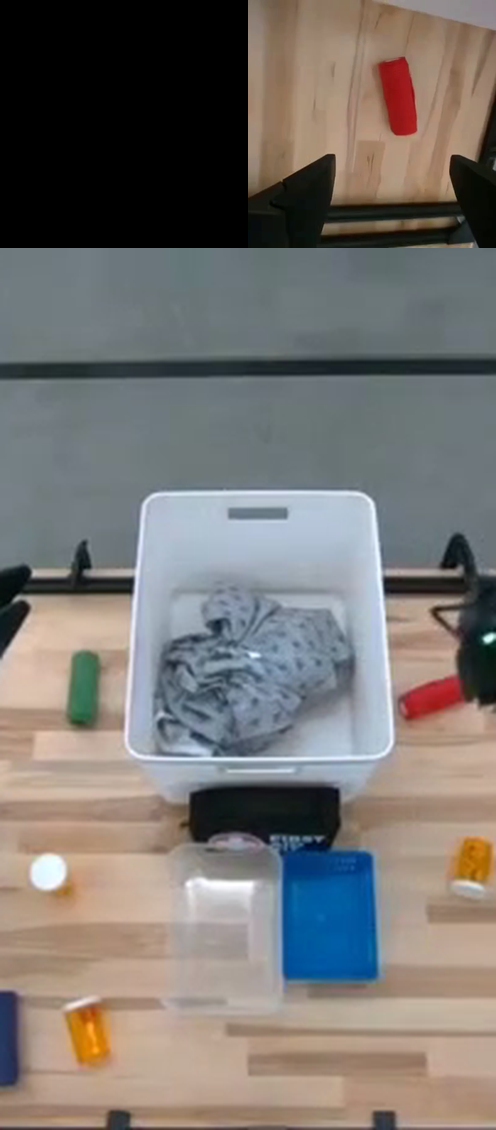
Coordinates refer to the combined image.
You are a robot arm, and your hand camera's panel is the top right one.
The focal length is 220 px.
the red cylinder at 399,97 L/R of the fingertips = right
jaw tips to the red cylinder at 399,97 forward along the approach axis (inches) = 7.8
